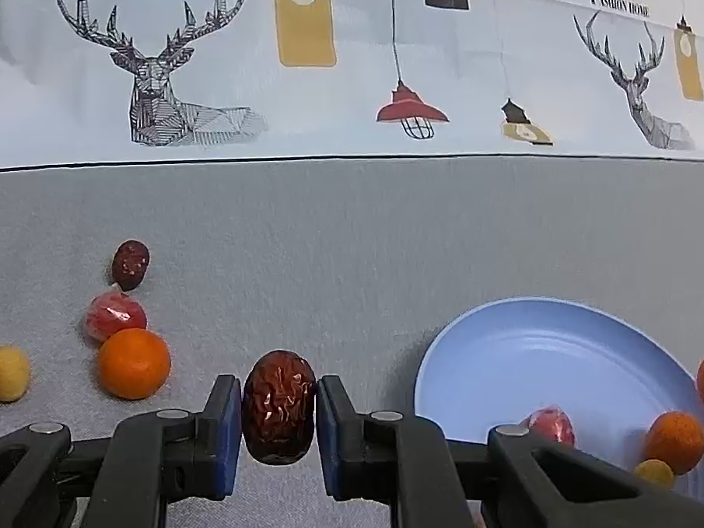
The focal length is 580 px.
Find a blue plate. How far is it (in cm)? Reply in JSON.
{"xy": [508, 359], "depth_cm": 32.7}
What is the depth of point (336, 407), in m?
0.124
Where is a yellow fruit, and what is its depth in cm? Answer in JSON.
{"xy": [7, 366], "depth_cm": 26.4}
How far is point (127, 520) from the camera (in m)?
0.068
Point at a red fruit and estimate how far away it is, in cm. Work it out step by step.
Pixel: (110, 313)
Edges: (84, 322), (141, 305)
Span in pixels = sqrt((141 - 84)**2 + (322 - 305)**2) = 59 px
Actual span ~ 3.3 cm
Distance from the camera = focal length * actual span / span in pixels = 580 * 3.3 / 59 = 32.4 cm
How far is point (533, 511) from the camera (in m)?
0.070
